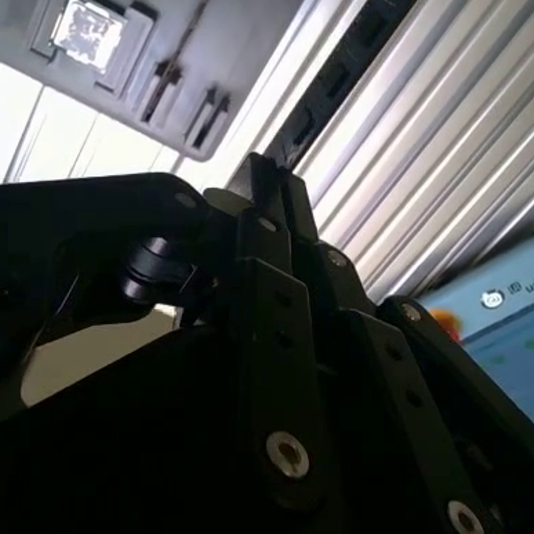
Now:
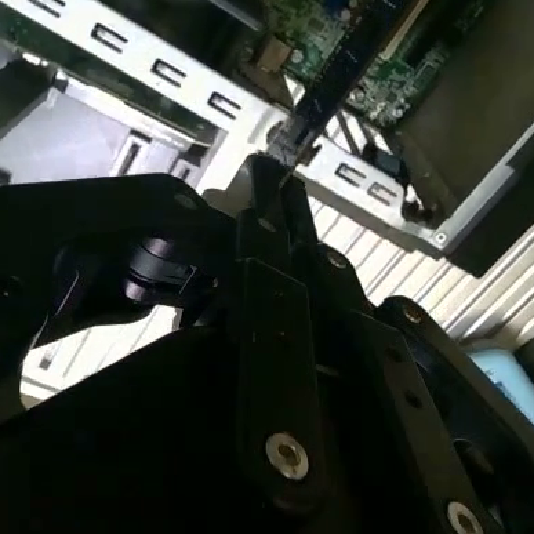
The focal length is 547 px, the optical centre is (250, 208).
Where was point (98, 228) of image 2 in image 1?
on the gripper
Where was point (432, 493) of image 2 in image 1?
on the gripper
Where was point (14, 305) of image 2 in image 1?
on the gripper
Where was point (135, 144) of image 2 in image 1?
out of view
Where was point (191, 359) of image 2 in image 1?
on the gripper
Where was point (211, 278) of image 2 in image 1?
on the gripper
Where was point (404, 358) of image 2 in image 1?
on the gripper
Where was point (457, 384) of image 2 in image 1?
on the gripper
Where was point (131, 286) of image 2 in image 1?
on the gripper
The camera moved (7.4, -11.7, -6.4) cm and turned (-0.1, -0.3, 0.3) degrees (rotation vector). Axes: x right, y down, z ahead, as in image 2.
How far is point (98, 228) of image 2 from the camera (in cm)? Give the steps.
Same point in image 1: it moves with the camera, so can't triangulate
Depth by eye ≈ 9.2 cm
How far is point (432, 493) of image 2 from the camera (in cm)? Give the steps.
Same point in image 1: it moves with the camera, so can't triangulate
Depth by eye ≈ 6.4 cm
